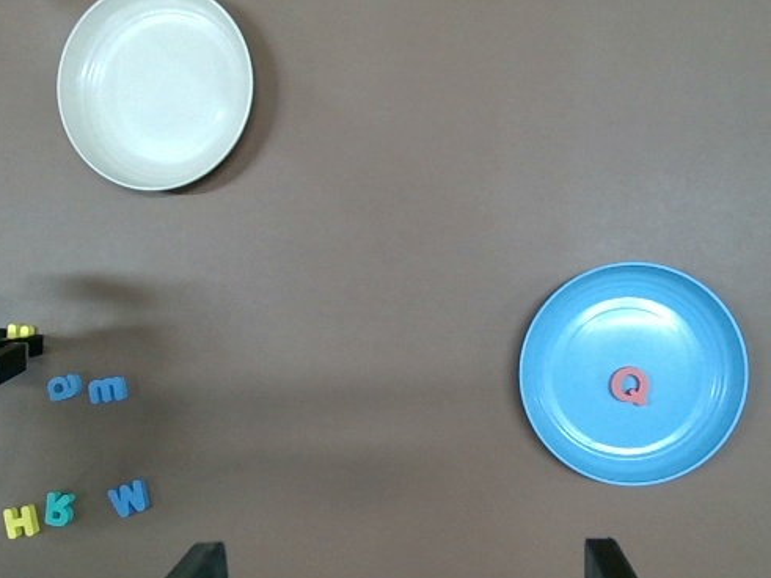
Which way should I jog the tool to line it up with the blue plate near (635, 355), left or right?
right

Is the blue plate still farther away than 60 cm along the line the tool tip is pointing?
no

